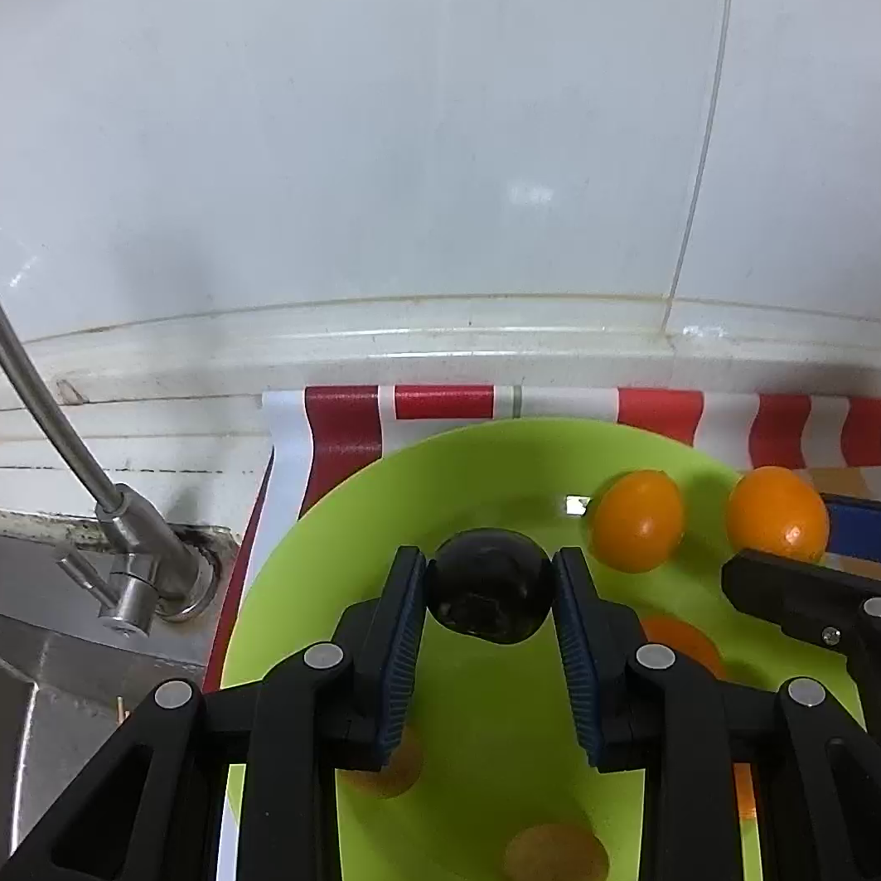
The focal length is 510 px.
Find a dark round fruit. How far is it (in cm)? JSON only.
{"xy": [491, 592], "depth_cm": 10.7}
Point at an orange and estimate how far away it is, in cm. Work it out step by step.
Pixel: (637, 510)
Edges: (633, 471), (640, 573)
Size in pixels = sqrt((640 - 633)**2 + (573 - 471)**2) = 102 px
Physical size ~ 3.5 cm
Depth = focal length * physical size / size in pixels = 510 * 3.5 / 102 = 17.5 cm
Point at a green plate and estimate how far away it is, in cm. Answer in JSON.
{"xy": [495, 467], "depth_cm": 19.6}
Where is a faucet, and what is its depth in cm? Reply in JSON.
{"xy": [122, 533], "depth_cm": 14.8}
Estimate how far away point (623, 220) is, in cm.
17.8
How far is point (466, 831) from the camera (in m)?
0.115
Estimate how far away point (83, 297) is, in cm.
18.2
